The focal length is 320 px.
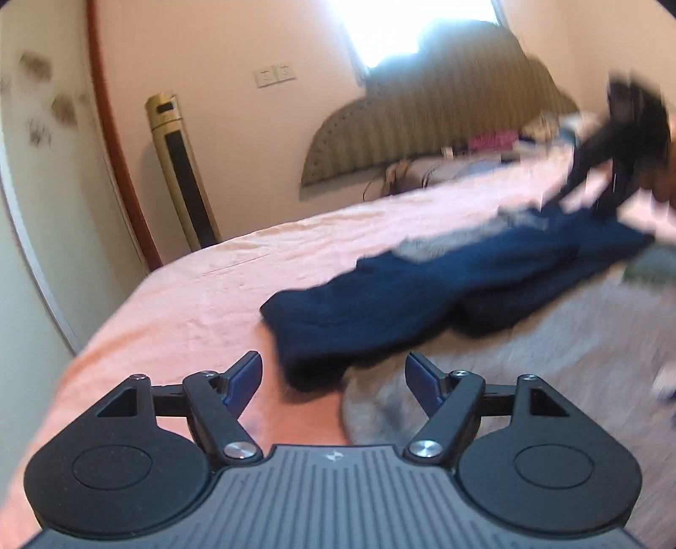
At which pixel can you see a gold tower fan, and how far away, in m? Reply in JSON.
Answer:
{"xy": [182, 169], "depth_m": 0.992}

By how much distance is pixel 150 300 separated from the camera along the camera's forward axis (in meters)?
0.431

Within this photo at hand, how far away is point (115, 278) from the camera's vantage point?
0.944 metres

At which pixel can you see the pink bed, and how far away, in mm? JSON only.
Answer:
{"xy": [211, 287], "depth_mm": 420}

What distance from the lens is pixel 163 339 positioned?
0.311 m

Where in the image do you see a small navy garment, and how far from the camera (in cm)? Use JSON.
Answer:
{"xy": [423, 287], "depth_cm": 25.9}

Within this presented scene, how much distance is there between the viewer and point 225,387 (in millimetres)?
101

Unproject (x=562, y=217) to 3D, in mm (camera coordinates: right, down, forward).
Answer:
(301, -83, 328)

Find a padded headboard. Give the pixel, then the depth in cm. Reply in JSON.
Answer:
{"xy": [444, 127], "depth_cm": 135.9}

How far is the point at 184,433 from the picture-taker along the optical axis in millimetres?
178

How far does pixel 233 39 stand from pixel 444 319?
1449 mm

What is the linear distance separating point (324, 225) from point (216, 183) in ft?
2.894

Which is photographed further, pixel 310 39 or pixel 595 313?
pixel 310 39

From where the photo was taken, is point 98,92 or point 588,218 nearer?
point 588,218

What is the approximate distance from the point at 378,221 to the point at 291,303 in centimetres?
28.4

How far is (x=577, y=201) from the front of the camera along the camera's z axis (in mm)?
396

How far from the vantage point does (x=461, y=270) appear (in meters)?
0.271

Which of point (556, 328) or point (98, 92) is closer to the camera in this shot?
point (556, 328)

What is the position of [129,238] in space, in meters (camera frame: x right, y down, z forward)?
(-0.876, -0.182, 1.153)

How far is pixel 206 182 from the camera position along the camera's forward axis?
122.8 centimetres

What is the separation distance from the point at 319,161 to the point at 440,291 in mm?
1186

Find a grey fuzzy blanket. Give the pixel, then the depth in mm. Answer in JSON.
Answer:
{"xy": [528, 359], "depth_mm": 173}
